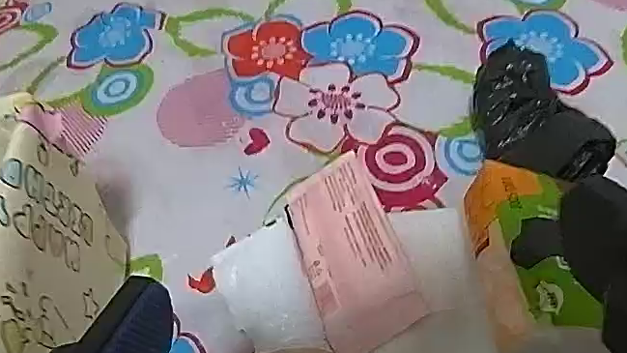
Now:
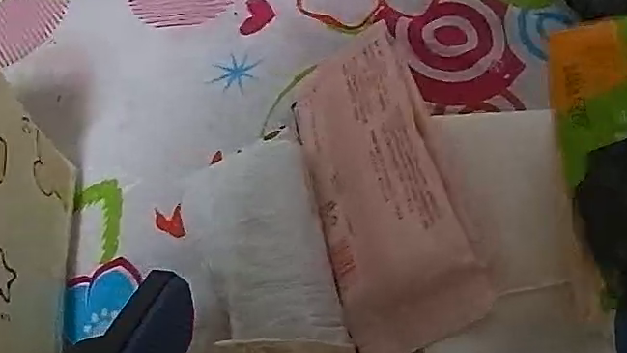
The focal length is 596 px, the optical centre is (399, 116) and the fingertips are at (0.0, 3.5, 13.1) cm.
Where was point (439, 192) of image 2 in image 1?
[391, 249]
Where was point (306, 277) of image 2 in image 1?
[300, 310]
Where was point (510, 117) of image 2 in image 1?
[434, 213]
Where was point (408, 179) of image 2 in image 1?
[370, 243]
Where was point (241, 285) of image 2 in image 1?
[255, 320]
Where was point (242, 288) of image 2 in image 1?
[256, 321]
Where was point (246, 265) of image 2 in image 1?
[258, 306]
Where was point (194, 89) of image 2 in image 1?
[212, 193]
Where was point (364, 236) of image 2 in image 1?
[341, 280]
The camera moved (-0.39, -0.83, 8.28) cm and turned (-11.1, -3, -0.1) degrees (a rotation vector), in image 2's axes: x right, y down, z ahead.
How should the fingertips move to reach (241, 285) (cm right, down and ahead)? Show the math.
Match in image 1: (255, 320)
Lens distortion: too large to triangulate
Estimated depth: about 13.6 cm
Right of the camera: about -3.8 cm
Down from the camera: about 4.1 cm
From the fingertips = (right, down, depth) - fingertips = (-3.8, 4.1, 13.6) - (0.0, 3.5, 13.1) = (-3.8, 0.6, 0.5) cm
Between the fingers? maybe
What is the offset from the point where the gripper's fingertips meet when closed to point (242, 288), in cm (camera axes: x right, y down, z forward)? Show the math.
Match in image 1: (256, 321)
Lens distortion: noticeable, but triangulation still works here
Corrected for the turn = (256, 321) rotated by (11.1, 3, 0.1) degrees = (294, 197)
Disparity in y = 197 - 288 = -91 px
Pixels from centre = 197 - 116 = 81 px
Depth = (focal length * move down - pixels from centre * move ahead) / disparity = (596 * (-0.83) - 81 * 8.28) / (-91) = (-494.68 - 670.68) / (-91) = -1165.36 / (-91) = 12.8 cm
Right of the camera: about -3.6 cm
Down from the camera: about 3.9 cm
From the fingertips = (right, down, depth) - fingertips = (-3.6, 3.9, 12.8) - (0.0, 3.5, 13.1) = (-3.6, 0.4, -0.3) cm
Between the fingers? maybe
